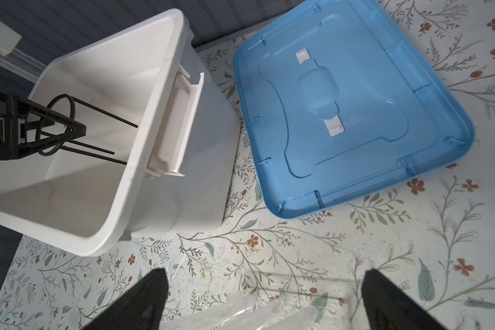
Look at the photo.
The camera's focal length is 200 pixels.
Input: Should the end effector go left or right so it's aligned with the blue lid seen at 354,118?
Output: right
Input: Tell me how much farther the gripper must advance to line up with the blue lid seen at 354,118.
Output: around 20.7 cm
